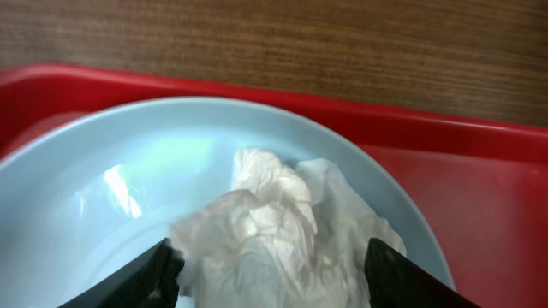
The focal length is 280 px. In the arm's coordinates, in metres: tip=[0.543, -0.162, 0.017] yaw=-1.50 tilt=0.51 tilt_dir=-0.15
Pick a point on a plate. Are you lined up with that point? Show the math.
Plate: at (128, 168)
Spot straight below the gripper: (271, 253)
Error right in the picture ≈ -0.052 m
Error up in the picture ≈ 0.028 m
Picture right, in the arm's axes = (cos(yaw), sin(yaw)) = (cos(-1.50), sin(-1.50)) = (0.071, -0.997)
Picture up, in the arm's axes = (-sin(yaw), cos(yaw)) = (0.997, 0.071)
Move = error right × picture right + error up × picture up = -0.052 × (0.071, -0.997) + 0.028 × (0.997, 0.071) = (0.024, 0.054) m
New position = tip + move = (0.543, -0.162) + (0.024, 0.054) = (0.567, -0.108) m
Length of the move = √(0.024² + 0.054²) = 0.059 m
Lined up (within 0.02 m)? 0.059 ≥ 0.02, so no
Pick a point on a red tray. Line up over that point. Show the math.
Red tray: at (467, 163)
Spot straight below the gripper: (271, 253)
Error right in the picture ≈ 0.091 m
Error up in the picture ≈ 0.032 m
Picture right, in the arm's axes = (cos(yaw), sin(yaw)) = (cos(-1.50), sin(-1.50)) = (0.071, -0.997)
Picture up, in the arm's axes = (-sin(yaw), cos(yaw)) = (0.997, 0.071)
Move = error right × picture right + error up × picture up = 0.091 × (0.071, -0.997) + 0.032 × (0.997, 0.071) = (0.038, -0.088) m
New position = tip + move = (0.543, -0.162) + (0.038, -0.088) = (0.581, -0.250) m
Length of the move = √(0.038² + (-0.088)²) = 0.096 m
Already lined up (within 0.02 m)? 0.096 ≥ 0.02, so no
